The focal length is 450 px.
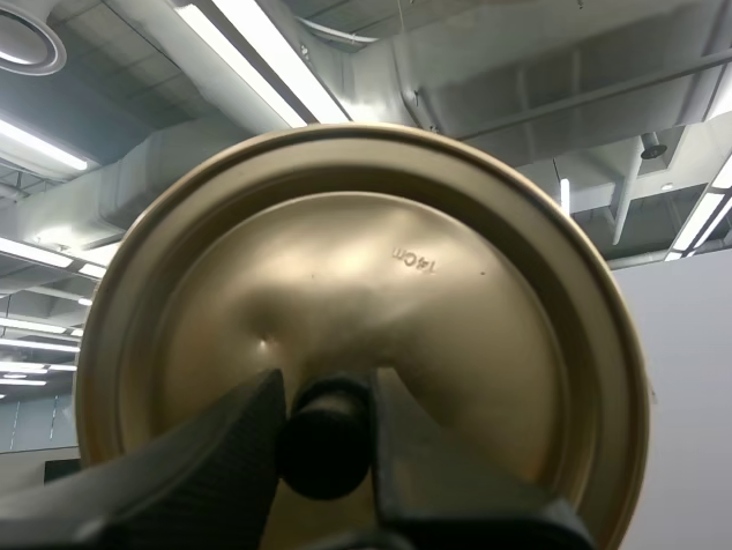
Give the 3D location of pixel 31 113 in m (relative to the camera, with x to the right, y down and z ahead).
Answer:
(-1.897, -0.916, 2.564)

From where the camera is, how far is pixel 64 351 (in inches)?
194.73

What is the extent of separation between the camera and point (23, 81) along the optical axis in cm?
234.1

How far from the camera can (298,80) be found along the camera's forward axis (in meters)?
1.504

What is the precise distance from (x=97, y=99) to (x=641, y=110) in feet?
9.694

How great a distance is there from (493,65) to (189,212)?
7.300 feet

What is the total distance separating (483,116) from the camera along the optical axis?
7.753ft

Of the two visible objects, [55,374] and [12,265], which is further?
[55,374]

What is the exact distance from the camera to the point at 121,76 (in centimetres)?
239.0

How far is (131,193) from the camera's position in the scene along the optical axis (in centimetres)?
266.1

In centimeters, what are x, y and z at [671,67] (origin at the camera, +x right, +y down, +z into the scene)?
(140.4, -95.4, 201.1)

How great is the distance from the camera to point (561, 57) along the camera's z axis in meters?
1.998

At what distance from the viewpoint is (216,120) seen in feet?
7.854

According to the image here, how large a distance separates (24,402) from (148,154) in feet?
11.812

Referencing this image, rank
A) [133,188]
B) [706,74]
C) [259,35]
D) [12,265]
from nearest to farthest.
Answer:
[259,35] < [706,74] < [133,188] < [12,265]

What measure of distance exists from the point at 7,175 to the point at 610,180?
423.9 centimetres

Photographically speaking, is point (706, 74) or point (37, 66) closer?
point (37, 66)
